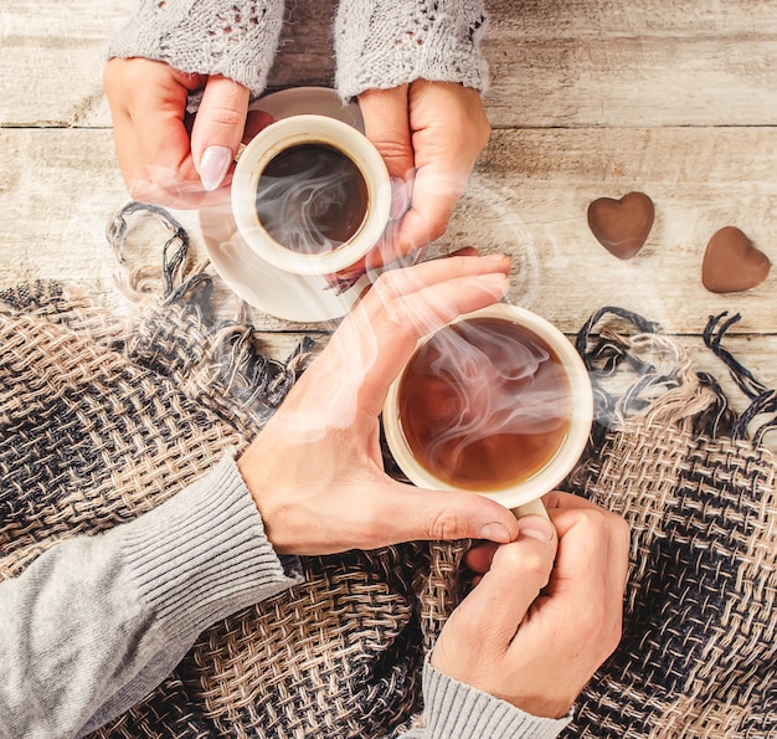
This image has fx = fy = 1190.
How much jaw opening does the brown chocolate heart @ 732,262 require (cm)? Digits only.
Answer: 3.7
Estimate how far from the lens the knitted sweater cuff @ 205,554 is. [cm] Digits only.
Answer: 61.0
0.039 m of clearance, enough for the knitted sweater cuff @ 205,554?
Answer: no
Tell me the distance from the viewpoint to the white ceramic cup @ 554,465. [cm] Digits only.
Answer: 59.9
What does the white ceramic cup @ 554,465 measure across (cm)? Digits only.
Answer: 10.4
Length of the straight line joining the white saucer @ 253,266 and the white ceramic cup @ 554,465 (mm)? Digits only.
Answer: 190
